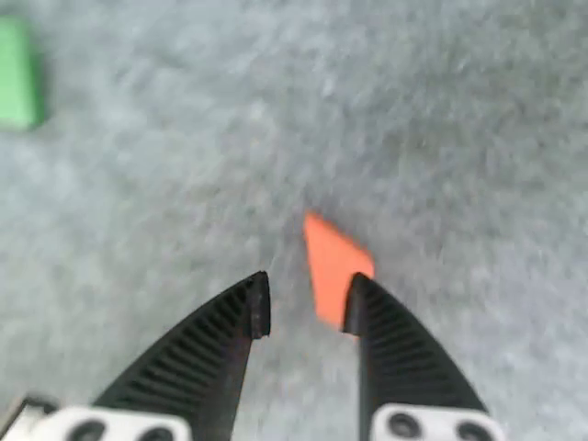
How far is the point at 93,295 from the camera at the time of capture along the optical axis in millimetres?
200

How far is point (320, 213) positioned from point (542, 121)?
8.9cm

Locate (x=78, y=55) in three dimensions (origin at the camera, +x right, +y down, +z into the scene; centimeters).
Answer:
(-7.6, -5.7, 15.0)

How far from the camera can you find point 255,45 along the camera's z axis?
0.146m

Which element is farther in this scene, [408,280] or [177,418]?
[408,280]

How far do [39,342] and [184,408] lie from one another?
177 millimetres

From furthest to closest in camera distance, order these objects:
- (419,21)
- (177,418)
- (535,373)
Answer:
1. (535,373)
2. (419,21)
3. (177,418)

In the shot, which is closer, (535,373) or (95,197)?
(95,197)

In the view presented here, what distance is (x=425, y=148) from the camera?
16.0 cm

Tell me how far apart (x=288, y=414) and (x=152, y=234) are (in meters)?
0.131

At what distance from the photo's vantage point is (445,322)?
199mm

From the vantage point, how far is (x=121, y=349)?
217 mm

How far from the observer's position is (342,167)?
6.51 inches

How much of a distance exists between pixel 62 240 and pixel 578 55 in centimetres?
21.5

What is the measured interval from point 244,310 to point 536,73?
128mm

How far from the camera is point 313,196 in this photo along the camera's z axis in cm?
17.2

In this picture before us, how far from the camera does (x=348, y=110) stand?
15.5 cm

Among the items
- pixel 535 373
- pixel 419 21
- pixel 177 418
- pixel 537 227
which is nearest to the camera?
pixel 177 418

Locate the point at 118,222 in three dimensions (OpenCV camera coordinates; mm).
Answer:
(-74, 3, 181)

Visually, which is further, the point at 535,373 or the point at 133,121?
the point at 535,373

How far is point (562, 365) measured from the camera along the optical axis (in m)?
0.207

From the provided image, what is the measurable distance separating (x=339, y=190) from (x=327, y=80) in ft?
0.143

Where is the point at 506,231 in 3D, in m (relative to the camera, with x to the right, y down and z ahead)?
(0.090, 0.007, 0.175)
